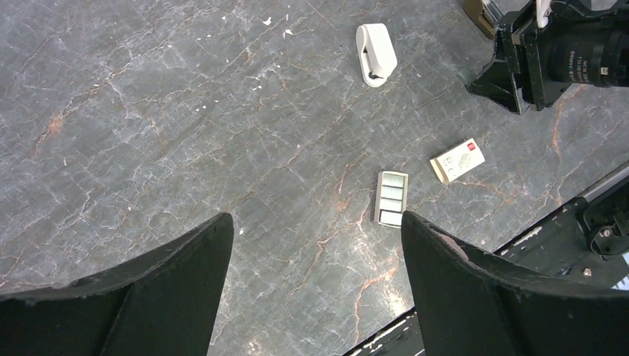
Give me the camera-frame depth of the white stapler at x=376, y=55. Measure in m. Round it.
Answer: That's 0.33 m.
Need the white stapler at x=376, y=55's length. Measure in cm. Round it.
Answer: 6 cm end to end.
